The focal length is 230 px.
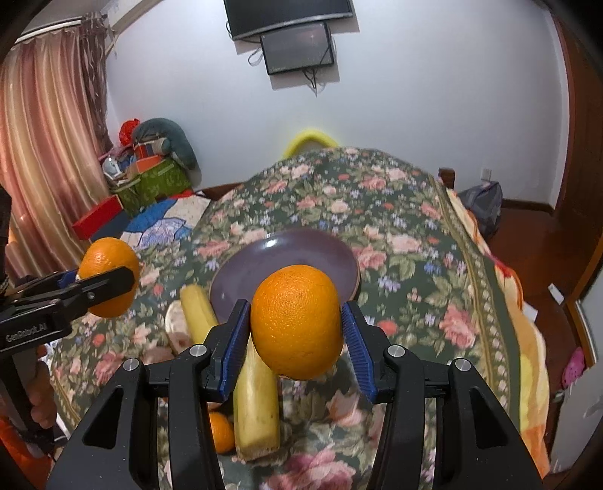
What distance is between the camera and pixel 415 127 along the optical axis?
1.148 metres

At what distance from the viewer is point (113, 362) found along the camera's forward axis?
20.4cm

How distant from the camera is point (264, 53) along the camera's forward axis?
0.981m

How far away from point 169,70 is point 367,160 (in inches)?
64.47

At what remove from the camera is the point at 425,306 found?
23.5cm

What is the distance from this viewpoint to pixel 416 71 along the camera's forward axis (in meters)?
0.915

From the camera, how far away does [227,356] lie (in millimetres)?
72

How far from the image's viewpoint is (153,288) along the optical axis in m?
0.308

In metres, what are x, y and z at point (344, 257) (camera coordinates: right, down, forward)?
(0.065, 0.010, 0.297)

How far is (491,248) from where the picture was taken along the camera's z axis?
999mm

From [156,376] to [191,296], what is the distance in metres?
0.200

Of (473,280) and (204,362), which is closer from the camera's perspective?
(204,362)

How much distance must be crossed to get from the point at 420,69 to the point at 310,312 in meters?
1.526

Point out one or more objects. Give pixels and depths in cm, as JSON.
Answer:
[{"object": "banana", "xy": [252, 399], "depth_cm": 15.1}, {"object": "purple plate", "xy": [294, 252], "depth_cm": 34.0}]

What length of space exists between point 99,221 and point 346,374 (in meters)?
1.198

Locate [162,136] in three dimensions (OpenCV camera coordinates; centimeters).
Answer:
(-94.5, -81.8, 133.7)

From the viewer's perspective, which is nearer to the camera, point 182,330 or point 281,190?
point 182,330
